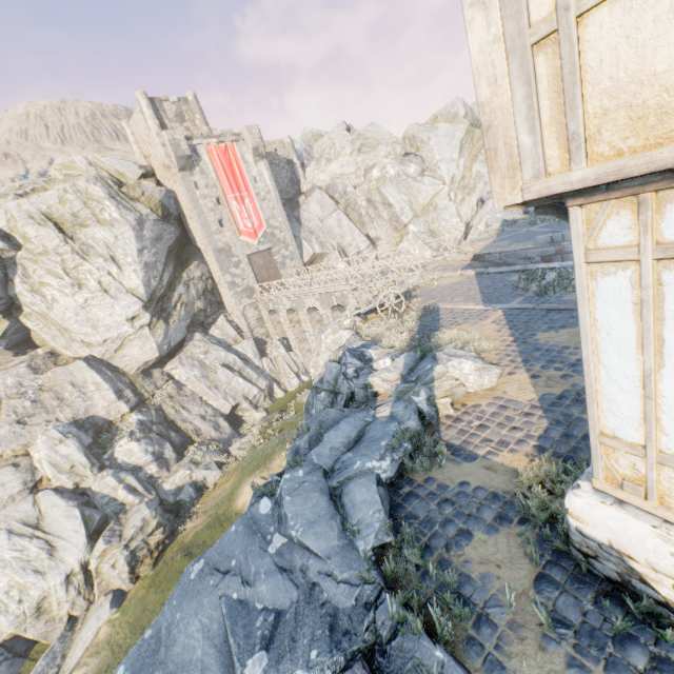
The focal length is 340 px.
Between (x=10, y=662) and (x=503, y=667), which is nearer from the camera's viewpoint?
(x=503, y=667)

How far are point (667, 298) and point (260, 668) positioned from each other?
4.88 meters

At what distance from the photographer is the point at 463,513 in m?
4.83

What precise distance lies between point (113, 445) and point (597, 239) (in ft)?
86.1

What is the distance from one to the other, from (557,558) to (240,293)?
30.4 m

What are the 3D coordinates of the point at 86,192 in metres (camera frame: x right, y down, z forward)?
(-18.36, -10.63, 24.73)

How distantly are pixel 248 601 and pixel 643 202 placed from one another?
18.7 feet

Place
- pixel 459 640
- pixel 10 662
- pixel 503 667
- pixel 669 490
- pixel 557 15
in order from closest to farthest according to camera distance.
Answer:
pixel 557 15 < pixel 669 490 < pixel 503 667 < pixel 459 640 < pixel 10 662

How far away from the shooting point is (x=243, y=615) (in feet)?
13.4

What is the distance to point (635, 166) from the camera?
2.06 m

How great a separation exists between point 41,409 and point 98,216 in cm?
1394

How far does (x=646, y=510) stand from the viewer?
314 cm

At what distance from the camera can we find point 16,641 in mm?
15344

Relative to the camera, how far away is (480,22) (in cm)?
246

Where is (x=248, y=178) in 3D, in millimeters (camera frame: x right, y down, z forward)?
(-8318, -14815, 31500)

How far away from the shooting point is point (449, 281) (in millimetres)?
16500

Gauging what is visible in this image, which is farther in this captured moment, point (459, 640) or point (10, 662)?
point (10, 662)

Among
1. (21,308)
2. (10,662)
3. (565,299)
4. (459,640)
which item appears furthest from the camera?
(21,308)

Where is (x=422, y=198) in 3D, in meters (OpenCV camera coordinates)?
(9.21, -14.86, 36.16)

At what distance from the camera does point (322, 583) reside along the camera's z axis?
432cm

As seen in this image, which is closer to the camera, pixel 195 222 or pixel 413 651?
pixel 413 651

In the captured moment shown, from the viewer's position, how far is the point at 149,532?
17.5 metres

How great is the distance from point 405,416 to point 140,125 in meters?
39.7
